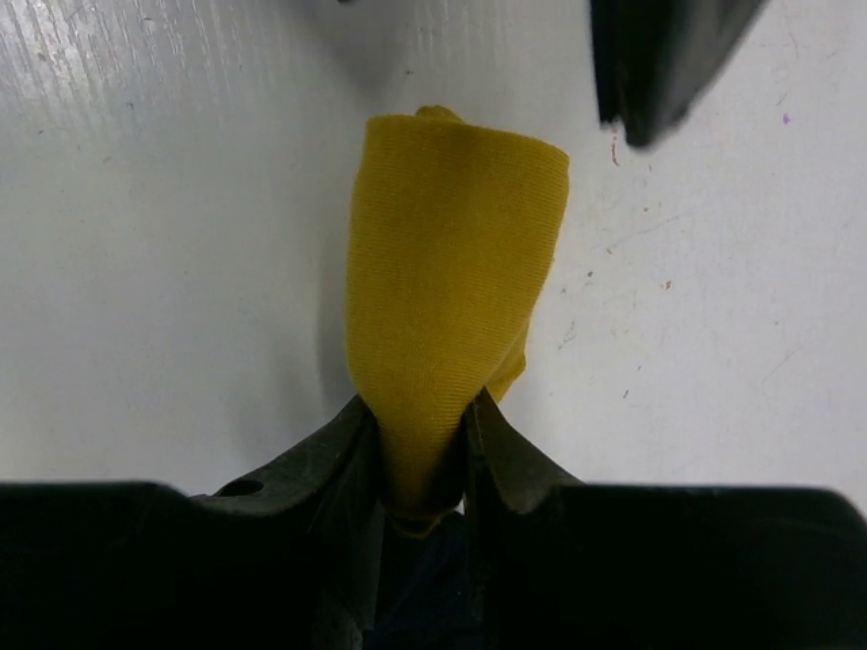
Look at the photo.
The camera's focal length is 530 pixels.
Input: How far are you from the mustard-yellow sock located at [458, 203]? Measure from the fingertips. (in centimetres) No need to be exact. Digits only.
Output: 6
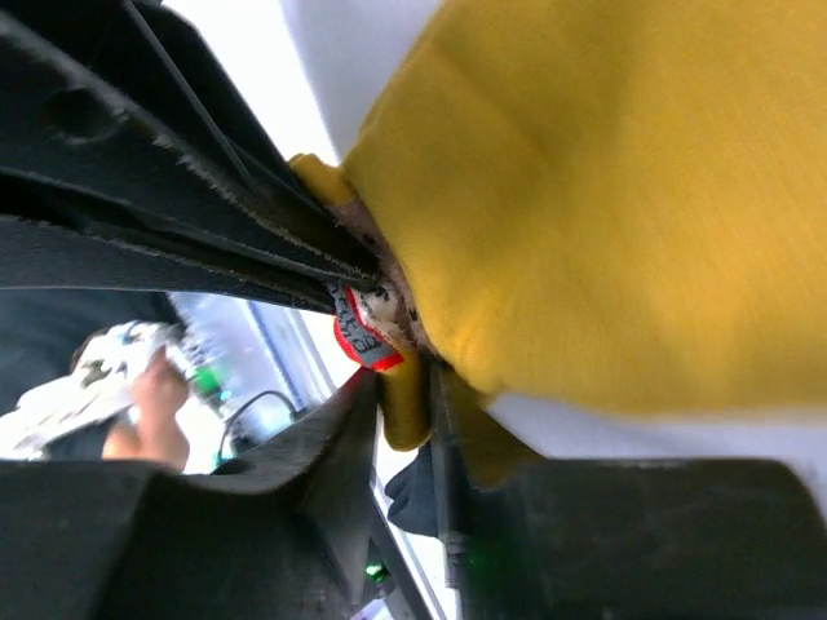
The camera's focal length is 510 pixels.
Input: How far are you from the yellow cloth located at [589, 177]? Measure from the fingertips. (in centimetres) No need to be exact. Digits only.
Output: 8
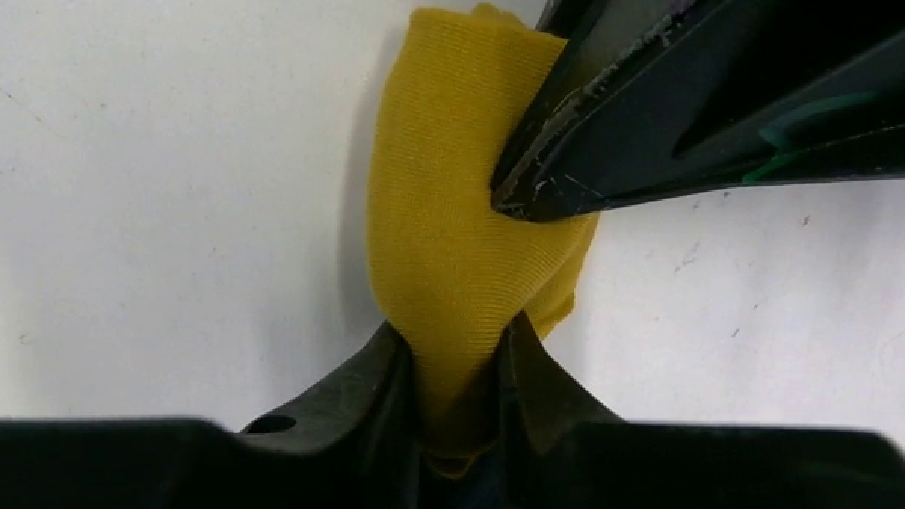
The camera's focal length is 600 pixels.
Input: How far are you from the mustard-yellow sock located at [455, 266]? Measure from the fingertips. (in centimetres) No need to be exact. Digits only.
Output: 4
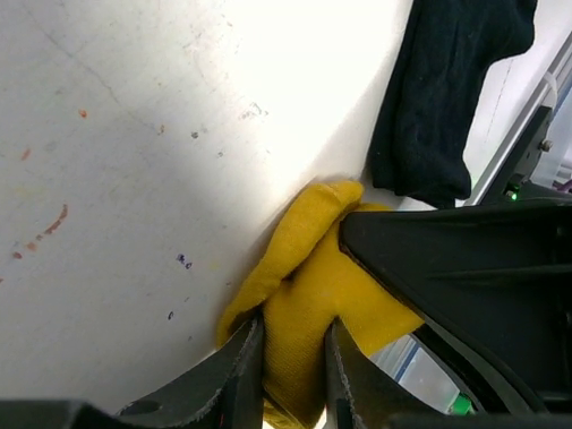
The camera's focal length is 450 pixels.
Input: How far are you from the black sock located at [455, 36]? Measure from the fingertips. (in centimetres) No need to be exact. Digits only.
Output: 13
